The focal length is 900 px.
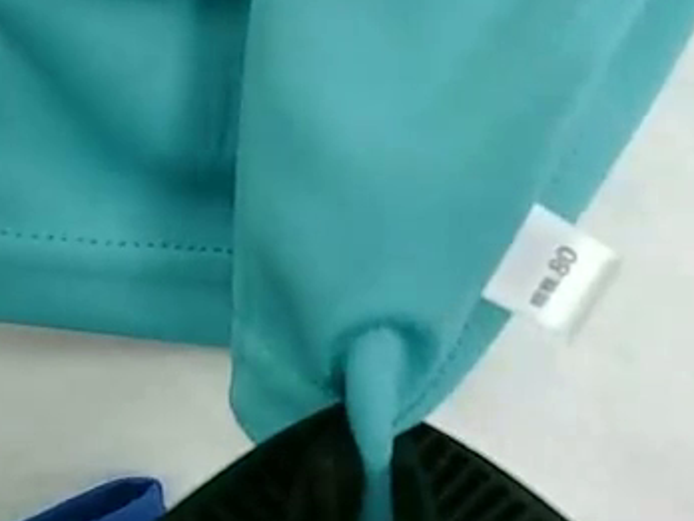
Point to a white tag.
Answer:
(555,278)

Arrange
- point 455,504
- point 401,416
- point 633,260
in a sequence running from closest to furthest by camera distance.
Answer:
point 455,504 < point 401,416 < point 633,260

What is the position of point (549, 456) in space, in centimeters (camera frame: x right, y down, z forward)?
(4.1, 4.0, 17.8)

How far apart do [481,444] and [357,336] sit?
0.189 ft

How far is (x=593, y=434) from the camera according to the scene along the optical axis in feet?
0.575

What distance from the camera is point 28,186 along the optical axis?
158mm

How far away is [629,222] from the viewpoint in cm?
16.0

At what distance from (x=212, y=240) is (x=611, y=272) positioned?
0.235ft

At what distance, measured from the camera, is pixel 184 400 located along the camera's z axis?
18.3cm

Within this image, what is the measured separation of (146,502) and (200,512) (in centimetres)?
8.4

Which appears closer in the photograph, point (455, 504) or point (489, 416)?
point (455, 504)

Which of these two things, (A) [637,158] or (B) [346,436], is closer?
(B) [346,436]

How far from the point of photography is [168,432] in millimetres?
186

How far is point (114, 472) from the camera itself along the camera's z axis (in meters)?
0.190

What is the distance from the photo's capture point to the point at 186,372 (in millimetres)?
181

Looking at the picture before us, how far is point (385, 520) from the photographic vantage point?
12.7 cm

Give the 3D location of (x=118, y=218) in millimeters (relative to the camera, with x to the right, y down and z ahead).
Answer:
(-39, -7, 159)

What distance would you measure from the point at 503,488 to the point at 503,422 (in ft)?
0.221
